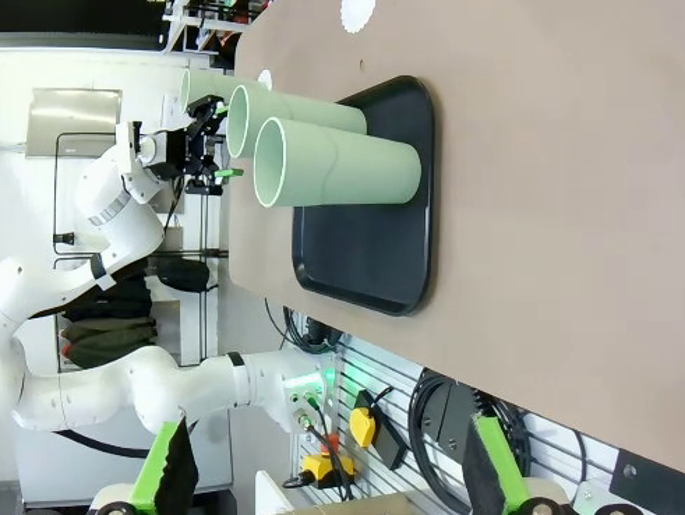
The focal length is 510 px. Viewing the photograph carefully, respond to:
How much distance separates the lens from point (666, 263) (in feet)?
0.945

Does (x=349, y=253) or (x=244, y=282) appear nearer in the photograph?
(x=349, y=253)

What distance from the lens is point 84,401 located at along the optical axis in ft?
2.768

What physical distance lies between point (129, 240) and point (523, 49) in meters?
0.646

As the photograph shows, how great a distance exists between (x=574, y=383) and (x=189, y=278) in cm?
394.9

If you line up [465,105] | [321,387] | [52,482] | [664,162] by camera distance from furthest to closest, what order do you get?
[52,482], [321,387], [465,105], [664,162]

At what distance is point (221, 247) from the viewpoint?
4378 mm

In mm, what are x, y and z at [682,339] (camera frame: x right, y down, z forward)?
(223, 49, 274)

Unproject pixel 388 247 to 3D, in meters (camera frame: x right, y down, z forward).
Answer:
(0.053, -0.011, 0.581)

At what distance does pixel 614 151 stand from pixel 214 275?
4.287 metres

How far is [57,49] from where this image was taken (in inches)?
144.80

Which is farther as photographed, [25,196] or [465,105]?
[25,196]

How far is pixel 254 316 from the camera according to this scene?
3613mm

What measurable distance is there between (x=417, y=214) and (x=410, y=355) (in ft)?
0.498

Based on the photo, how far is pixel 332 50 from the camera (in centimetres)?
70.5

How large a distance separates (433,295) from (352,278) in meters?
0.166

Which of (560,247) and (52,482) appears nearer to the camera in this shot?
(560,247)

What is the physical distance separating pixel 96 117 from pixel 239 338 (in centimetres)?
225.9

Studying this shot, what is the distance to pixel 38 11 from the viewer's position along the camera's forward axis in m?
3.578

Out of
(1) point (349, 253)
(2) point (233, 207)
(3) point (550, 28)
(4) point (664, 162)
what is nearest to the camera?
(4) point (664, 162)

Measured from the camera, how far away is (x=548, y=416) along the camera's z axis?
370 millimetres

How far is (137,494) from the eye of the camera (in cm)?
10.1

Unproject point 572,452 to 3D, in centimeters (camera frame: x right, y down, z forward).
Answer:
(26.6, 21.8, 50.7)
